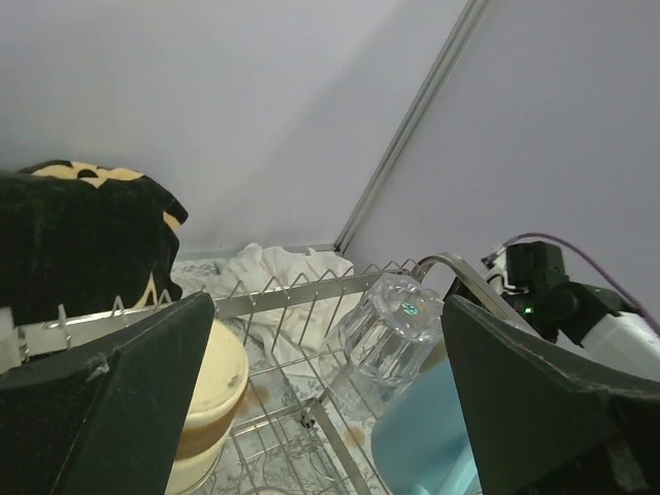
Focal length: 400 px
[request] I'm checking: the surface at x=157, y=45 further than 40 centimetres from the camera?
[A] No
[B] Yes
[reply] [B]
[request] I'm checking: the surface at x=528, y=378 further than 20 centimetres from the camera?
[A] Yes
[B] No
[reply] [B]
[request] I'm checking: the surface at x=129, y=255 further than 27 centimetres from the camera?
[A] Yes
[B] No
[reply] [A]
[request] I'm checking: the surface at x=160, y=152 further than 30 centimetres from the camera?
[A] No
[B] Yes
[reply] [B]
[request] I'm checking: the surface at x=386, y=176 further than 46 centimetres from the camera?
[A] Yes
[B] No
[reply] [A]
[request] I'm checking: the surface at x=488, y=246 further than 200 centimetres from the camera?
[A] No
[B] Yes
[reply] [A]
